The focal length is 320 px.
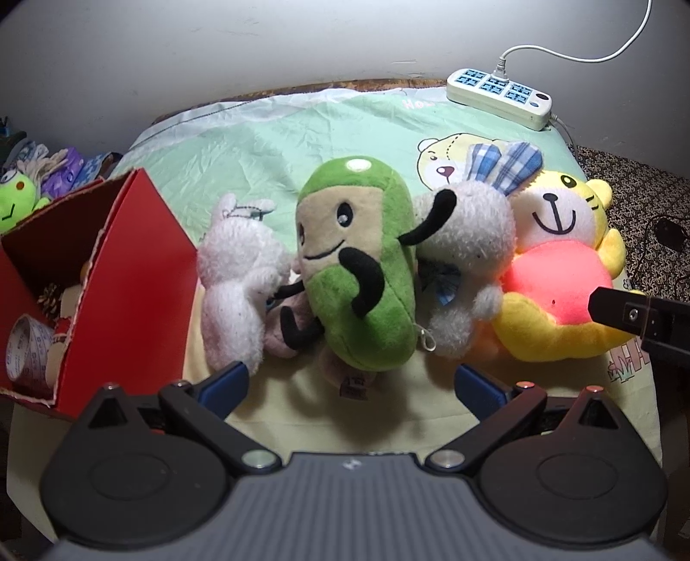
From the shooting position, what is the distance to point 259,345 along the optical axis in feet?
0.701

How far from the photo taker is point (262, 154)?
0.394 meters

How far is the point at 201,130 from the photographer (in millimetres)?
454

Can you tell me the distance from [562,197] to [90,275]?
0.350m

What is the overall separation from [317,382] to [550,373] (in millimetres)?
192

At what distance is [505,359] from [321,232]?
0.175 meters

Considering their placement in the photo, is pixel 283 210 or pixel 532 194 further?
pixel 283 210

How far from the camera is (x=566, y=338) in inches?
7.41

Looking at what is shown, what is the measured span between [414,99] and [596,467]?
1.597 feet

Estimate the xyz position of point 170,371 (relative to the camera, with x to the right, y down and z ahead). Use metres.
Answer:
(-0.157, 0.071, 0.235)

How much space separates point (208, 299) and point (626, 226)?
2.225ft

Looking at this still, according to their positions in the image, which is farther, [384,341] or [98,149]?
[98,149]

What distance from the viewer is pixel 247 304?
0.218 metres

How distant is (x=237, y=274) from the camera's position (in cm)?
22.5

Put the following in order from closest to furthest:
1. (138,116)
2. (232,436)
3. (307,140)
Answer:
(232,436), (307,140), (138,116)

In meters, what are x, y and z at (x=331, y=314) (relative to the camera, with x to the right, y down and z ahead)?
(-0.013, 0.015, 0.175)

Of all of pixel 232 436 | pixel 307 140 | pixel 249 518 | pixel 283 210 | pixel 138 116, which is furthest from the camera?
pixel 138 116

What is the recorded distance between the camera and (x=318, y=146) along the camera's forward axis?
0.392 m

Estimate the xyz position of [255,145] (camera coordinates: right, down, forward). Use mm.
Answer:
(-141, -200, 407)

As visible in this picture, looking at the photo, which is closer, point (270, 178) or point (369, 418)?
point (369, 418)

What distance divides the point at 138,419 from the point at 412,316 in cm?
14.3

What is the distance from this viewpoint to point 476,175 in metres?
0.227

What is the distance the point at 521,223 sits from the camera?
0.734 ft
